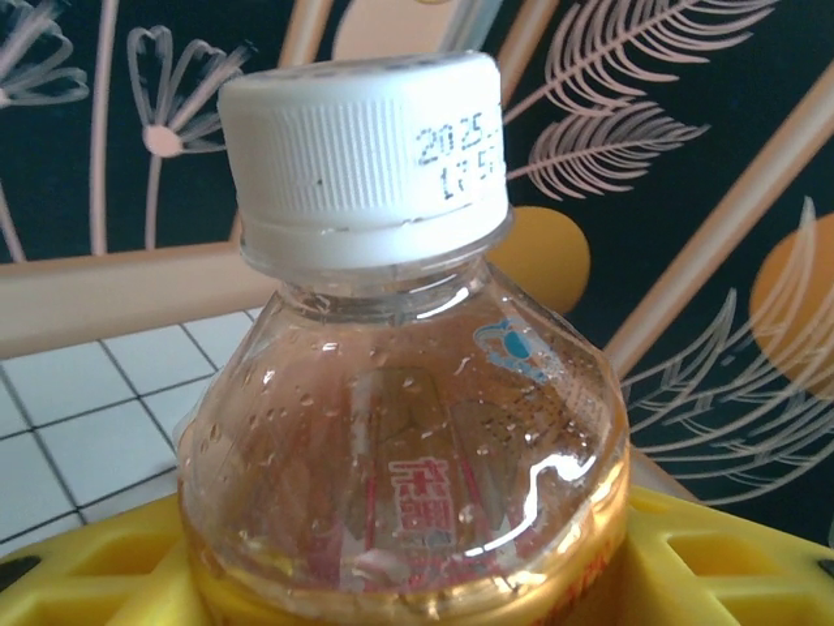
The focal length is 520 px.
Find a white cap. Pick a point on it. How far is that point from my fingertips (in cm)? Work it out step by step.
Where the fingertips would meet: pixel (422, 503), depth ≈ 9.4 cm
White cap: pixel (365, 157), depth ≈ 6.6 cm
Forward = object depth − fingertip depth = 6.6 − 9.4 = -2.8 cm
Right of the fingertips ≈ -0.8 cm
Down from the fingertips ≈ -5.4 cm
Distance = √(forward² + right² + down²) = √((-2.8)² + (-0.8)² + (-5.4)²) = 6.1 cm
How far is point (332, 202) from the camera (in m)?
0.07
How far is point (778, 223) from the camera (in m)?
0.56
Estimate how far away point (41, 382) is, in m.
0.53
